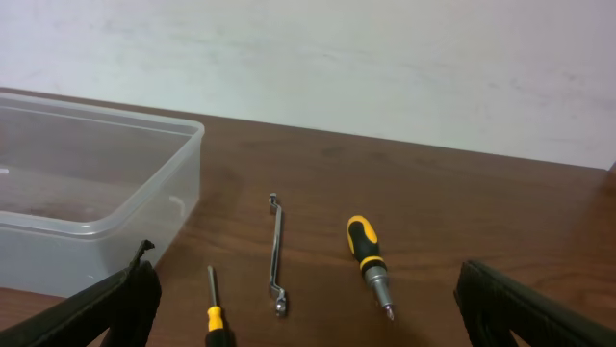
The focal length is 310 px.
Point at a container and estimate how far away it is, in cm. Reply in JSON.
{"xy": [99, 164], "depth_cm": 37.4}
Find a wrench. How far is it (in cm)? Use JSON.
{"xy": [276, 290], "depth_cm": 28.5}
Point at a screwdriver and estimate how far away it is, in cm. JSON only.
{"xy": [360, 231], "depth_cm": 33.4}
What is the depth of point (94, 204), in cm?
36.5
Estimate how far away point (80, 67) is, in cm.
58.7
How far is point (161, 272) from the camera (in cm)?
29.6
